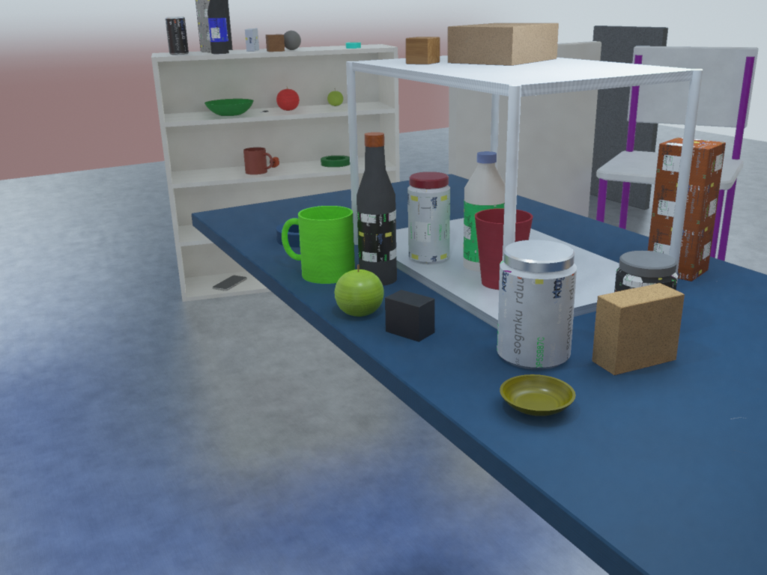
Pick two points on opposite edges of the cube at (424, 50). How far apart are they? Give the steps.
Physical size ≈ 5.3 cm
Edges: (405, 50), (439, 50)
Size in pixels = 439 - 405 = 34 px
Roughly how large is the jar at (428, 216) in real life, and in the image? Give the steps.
Physical size ≈ 14.7 cm
Edges: (428, 171), (428, 263)
Size in pixels = 263 - 171 = 92 px
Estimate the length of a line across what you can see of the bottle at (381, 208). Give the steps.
Physical size ≈ 5.8 cm
Edges: (356, 209), (395, 208)
Size in pixels = √((395 - 356)² + (209 - 208)²) = 39 px
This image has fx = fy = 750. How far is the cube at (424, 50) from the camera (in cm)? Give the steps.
Distance = focal length · physical size / size in pixels = 750 · 5.3 / 34 = 116.9 cm
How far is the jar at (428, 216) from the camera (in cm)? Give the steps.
Distance = focal length · physical size / size in pixels = 750 · 14.7 / 92 = 119.8 cm
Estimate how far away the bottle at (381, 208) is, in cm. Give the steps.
Distance = focal length · physical size / size in pixels = 750 · 5.8 / 39 = 111.5 cm
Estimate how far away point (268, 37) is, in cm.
259.9
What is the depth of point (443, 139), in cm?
586.1
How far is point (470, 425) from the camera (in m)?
0.789
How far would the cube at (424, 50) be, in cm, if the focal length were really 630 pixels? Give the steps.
Distance = focal length · physical size / size in pixels = 630 · 5.3 / 34 = 98.2 cm
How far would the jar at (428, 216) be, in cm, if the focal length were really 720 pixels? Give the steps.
Distance = focal length · physical size / size in pixels = 720 · 14.7 / 92 = 115.0 cm
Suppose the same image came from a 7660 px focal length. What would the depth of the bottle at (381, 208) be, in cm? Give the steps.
Distance = focal length · physical size / size in pixels = 7660 · 5.8 / 39 = 1139.2 cm
